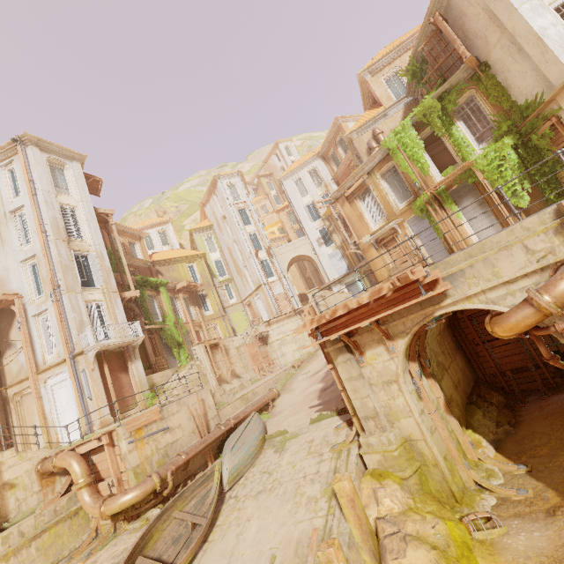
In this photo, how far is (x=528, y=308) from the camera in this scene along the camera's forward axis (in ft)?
18.9

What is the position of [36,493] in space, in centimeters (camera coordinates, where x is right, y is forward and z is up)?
(-934, 1073, -803)

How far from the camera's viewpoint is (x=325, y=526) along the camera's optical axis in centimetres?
720

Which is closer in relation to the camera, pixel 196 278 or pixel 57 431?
pixel 57 431

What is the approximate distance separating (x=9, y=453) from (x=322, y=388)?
1439 centimetres

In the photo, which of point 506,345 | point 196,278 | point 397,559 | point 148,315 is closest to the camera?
point 397,559

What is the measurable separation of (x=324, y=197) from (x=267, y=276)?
502 inches

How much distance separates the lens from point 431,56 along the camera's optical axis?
16031mm

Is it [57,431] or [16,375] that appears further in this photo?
[16,375]

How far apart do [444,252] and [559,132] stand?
290 inches

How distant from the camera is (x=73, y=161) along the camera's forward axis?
22.3 metres

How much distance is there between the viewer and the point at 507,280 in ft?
21.5

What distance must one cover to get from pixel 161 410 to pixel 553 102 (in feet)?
71.3

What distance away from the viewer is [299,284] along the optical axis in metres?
47.4

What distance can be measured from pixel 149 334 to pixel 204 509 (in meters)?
16.8

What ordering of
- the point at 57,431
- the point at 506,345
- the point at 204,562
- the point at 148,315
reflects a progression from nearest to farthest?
1. the point at 204,562
2. the point at 506,345
3. the point at 57,431
4. the point at 148,315

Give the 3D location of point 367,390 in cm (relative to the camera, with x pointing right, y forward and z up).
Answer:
(273, 906, -350)

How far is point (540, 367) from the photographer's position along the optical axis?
12.7 m

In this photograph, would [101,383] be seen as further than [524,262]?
Yes

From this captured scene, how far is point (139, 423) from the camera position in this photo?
11.5m

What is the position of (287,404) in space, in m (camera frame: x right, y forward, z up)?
(0.37, 18.25, -7.96)

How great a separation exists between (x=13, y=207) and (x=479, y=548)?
2867 centimetres

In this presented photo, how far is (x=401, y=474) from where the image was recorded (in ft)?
26.5
